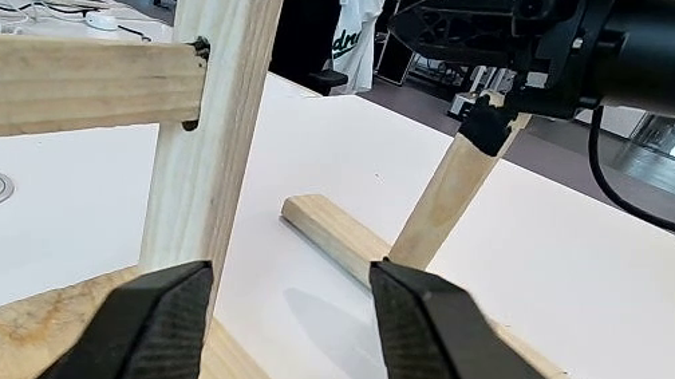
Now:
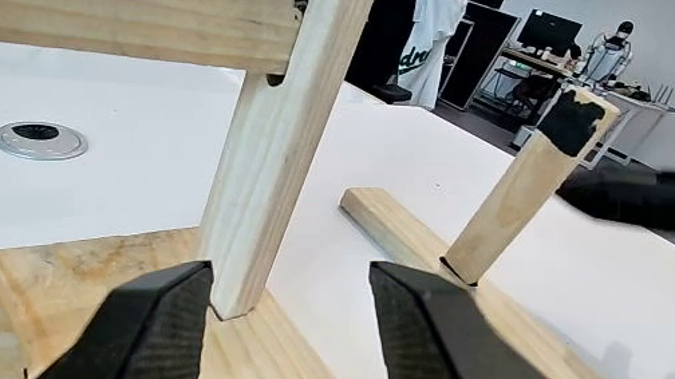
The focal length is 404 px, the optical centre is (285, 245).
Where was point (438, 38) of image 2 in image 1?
[366, 19]
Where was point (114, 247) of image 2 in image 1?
[51, 302]
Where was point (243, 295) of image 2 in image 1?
hidden
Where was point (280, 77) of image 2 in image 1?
[194, 122]
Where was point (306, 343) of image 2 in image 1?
[260, 370]
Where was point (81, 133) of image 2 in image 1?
[4, 174]
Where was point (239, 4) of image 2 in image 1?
[138, 63]
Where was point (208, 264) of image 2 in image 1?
on the gripper
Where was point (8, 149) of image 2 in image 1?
out of view
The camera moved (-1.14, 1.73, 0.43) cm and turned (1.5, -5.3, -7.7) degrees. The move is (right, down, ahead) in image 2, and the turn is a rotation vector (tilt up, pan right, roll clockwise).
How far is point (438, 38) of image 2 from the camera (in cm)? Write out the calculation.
Same point in image 1: (366, 19)
Lens distortion: small
Without the rotation = (366, 19) rotated by (-1.5, 5.3, 7.7) degrees = (434, 42)
Parallax in x = 434 - 438 = -4 px, too small to triangulate
Depth by eye ~ 145.4 cm
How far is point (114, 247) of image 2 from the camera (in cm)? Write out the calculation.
Same point in image 1: (51, 302)
Lens distortion: small
Without the rotation = (51, 302) rotated by (-1.5, 5.3, 7.7) degrees = (92, 282)
Parallax in y = 282 - 247 = 35 px
Pixels from centre = 282 - 245 = 37 px
Depth = (focal length * move down - pixels from centre * move ahead) / parallax = (404 * 1.73 - 37 * 0.43) / 35 = (698.92 - 15.91) / 35 = 683.01 / 35 = 19.5 cm
